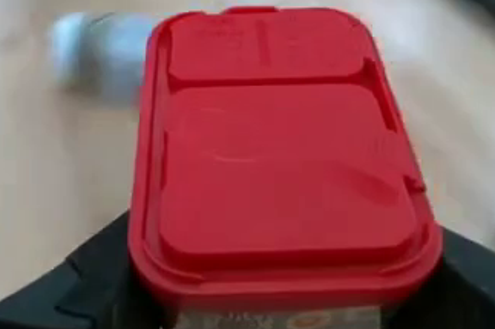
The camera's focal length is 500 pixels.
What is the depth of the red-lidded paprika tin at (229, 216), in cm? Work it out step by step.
Real span ≈ 4.7 cm
Opposite edges: (129, 252), (412, 153)
Apparent span = sqrt((412 - 129)^2 + (252 - 153)^2) = 300 px
Depth = focal length * real span / apparent span = 500 * 4.7 / 300 = 7.8 cm
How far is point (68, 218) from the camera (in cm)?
25.4
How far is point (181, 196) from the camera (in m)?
0.074
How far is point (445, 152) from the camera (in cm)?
33.8
